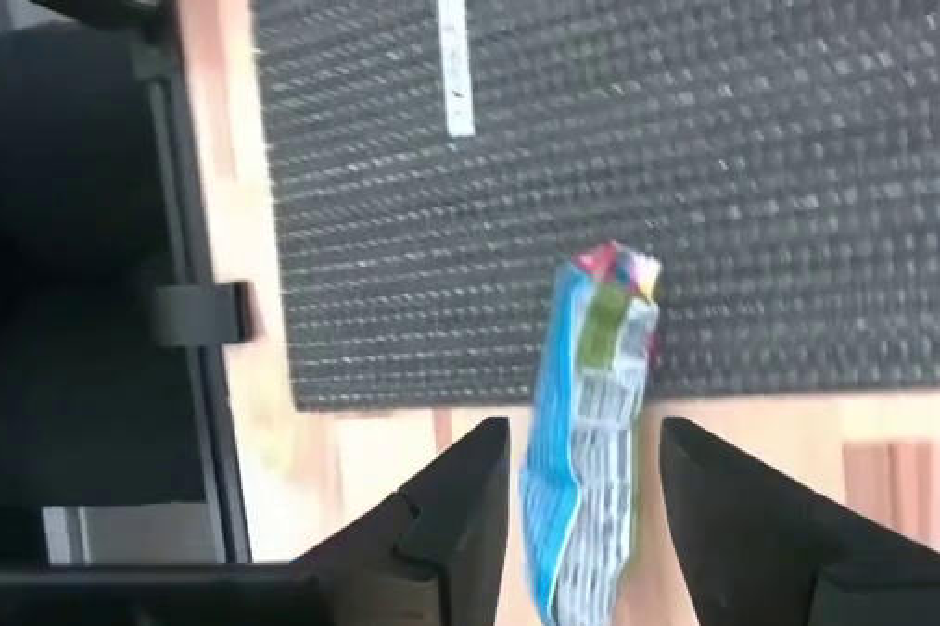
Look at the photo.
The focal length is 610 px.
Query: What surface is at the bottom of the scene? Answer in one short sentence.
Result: It is a light wooden surface.
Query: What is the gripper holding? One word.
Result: Nothing
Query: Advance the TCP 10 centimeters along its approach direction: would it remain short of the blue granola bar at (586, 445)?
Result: No
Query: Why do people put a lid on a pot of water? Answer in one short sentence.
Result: A lid traps heat so the water boils faster.
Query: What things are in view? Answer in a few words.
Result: Wrapped bar, woven mat, white strip, black object, gripper jaws
